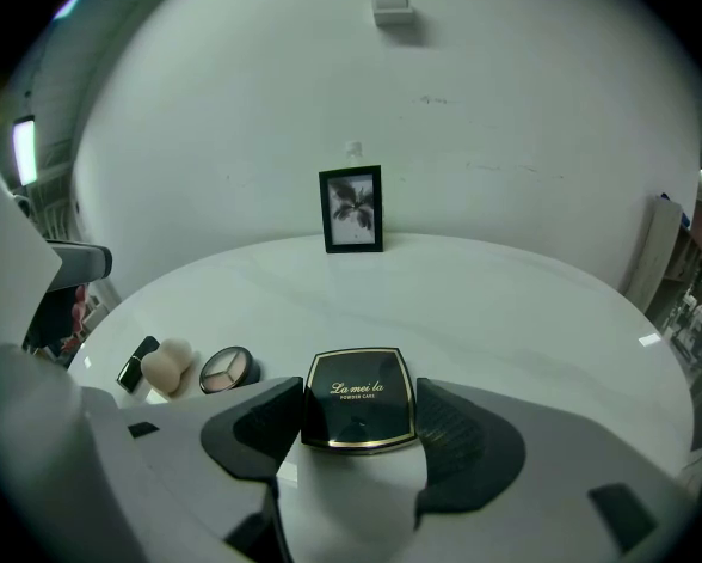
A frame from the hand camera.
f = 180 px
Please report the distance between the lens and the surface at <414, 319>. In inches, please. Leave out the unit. 7.0
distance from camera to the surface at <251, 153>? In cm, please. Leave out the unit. 43.1
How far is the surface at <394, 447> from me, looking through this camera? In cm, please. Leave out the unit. 7.6
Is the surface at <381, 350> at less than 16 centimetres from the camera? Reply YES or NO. YES
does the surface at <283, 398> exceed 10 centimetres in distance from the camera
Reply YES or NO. NO
